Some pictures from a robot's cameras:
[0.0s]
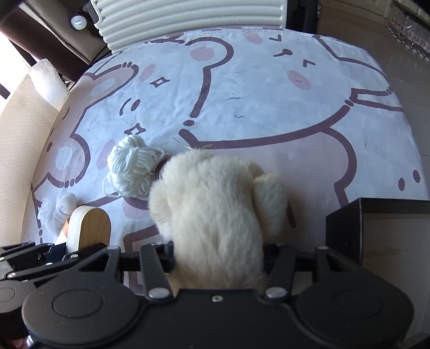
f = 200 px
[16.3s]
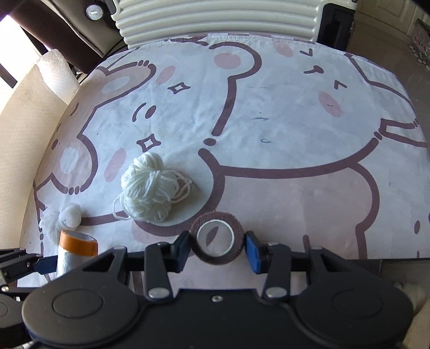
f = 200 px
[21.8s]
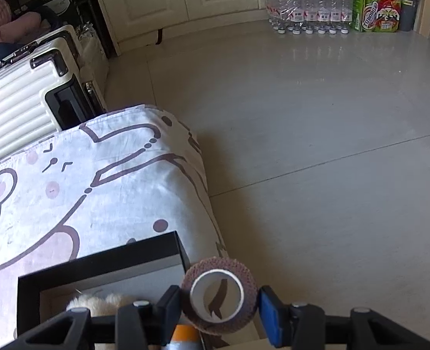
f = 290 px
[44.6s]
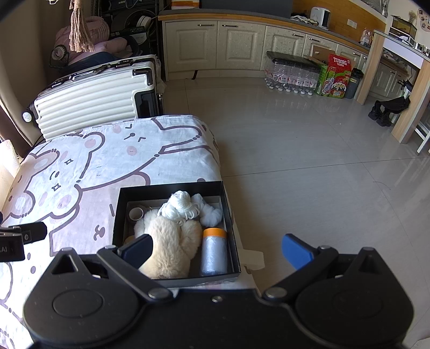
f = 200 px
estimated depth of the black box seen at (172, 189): 14.5 inches
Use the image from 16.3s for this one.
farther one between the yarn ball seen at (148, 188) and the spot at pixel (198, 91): the spot at pixel (198, 91)
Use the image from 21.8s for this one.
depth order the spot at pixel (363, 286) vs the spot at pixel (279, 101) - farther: the spot at pixel (279, 101)
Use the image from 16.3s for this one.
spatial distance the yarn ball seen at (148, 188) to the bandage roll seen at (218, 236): 3.1 inches
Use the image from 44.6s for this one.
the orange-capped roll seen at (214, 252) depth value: 12.3 inches
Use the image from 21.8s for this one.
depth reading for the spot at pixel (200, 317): 4.2 inches
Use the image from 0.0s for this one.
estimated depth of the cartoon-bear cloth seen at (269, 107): 10.2 inches
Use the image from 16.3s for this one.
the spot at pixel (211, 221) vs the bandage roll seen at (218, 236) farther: the bandage roll seen at (218, 236)
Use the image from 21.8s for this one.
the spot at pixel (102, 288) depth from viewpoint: 11.2 inches
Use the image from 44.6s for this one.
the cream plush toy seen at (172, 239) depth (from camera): 11.2 inches
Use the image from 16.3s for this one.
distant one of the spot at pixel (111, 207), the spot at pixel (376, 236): the spot at pixel (111, 207)
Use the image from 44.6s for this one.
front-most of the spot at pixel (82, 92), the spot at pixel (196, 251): the spot at pixel (196, 251)
